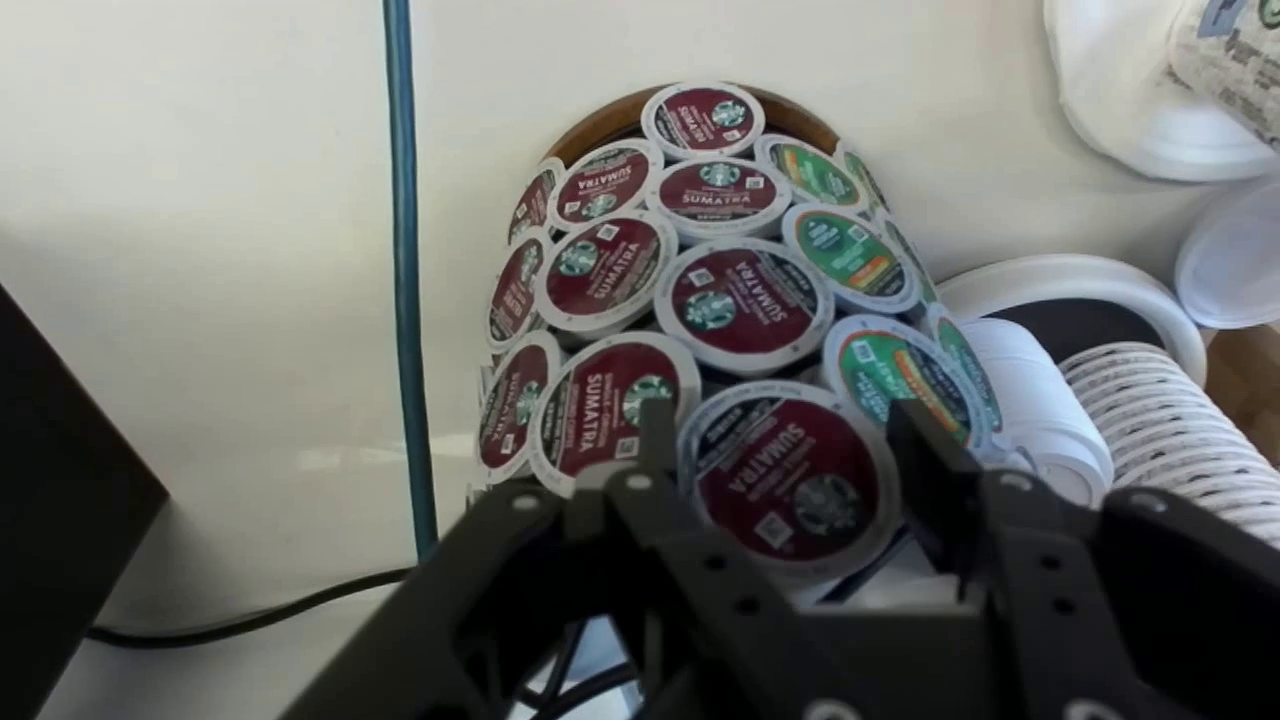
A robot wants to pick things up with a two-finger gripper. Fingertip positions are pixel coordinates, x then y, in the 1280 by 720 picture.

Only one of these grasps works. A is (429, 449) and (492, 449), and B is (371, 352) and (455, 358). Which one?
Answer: B

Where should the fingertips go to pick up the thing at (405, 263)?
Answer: [[384, 362], [444, 365]]

